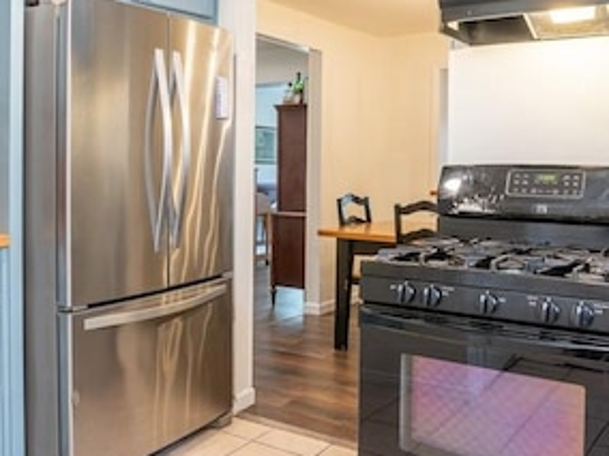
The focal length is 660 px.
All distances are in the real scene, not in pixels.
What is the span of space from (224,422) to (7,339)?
1.09 metres

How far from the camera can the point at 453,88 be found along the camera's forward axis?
2.54m

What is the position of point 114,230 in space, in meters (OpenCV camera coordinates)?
(-0.69, 0.00, 2.41)

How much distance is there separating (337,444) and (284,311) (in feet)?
8.42

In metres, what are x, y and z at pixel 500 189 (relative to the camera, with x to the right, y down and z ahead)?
(0.70, -0.14, 2.34)

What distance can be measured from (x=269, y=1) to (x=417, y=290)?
3239 mm

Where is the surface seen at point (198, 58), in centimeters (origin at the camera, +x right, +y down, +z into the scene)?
(-44, -71, 267)

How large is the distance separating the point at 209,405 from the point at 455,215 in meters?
1.35

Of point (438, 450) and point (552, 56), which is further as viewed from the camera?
point (552, 56)

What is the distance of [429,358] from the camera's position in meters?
1.83

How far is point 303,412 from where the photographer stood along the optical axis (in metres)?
3.29

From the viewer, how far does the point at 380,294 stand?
74.6 inches

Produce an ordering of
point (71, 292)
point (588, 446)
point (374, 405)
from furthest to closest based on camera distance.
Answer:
1. point (71, 292)
2. point (374, 405)
3. point (588, 446)

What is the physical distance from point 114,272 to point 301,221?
10.1ft

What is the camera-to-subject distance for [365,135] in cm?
580

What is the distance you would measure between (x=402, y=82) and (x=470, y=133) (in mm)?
3605

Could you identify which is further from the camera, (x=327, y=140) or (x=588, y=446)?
(x=327, y=140)

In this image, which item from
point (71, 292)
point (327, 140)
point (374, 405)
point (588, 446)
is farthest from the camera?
point (327, 140)

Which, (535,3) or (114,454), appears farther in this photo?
(114,454)

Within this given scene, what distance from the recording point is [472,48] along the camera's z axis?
250 cm

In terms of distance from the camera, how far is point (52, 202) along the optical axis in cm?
229

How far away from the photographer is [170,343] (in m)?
2.66

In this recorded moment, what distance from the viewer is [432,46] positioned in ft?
18.8
